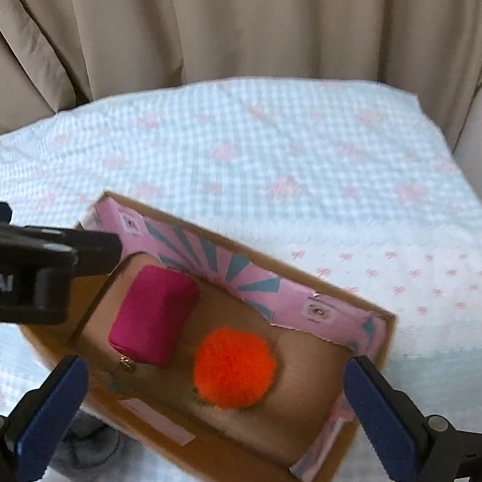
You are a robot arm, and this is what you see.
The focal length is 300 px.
Which side of the orange fluffy ball, right or left as the camera sees it, would you poke so that it slides farther from the magenta pouch?
Answer: left
Would swinging the camera right bring the magenta pouch closer to the middle of the image?
Answer: no
